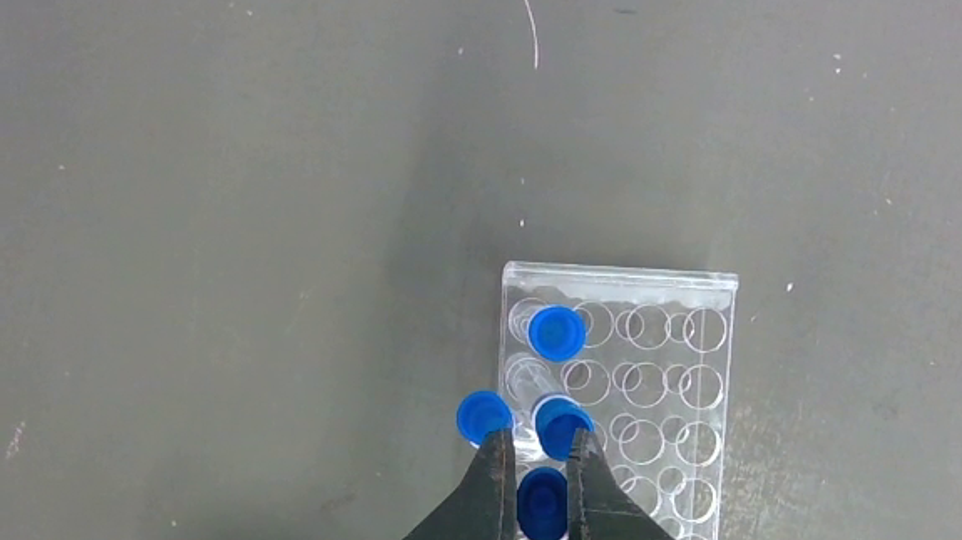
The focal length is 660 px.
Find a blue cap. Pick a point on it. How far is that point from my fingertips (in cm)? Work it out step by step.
Where the fingertips would meet: pixel (548, 449), depth: about 14.9 cm
Blue cap: pixel (556, 330), depth: about 17.5 cm
Forward = object depth - fingertip depth = 17.5 - 14.9 = 2.6 cm
Right of the fingertips: about 0.2 cm
Down from the fingertips: about -2.9 cm
Total distance = sqrt(forward^2 + right^2 + down^2) = sqrt(2.6^2 + 0.2^2 + (-2.9)^2) = 3.9 cm
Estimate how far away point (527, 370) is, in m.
0.24
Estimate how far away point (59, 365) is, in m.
0.22
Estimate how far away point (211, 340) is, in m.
0.23
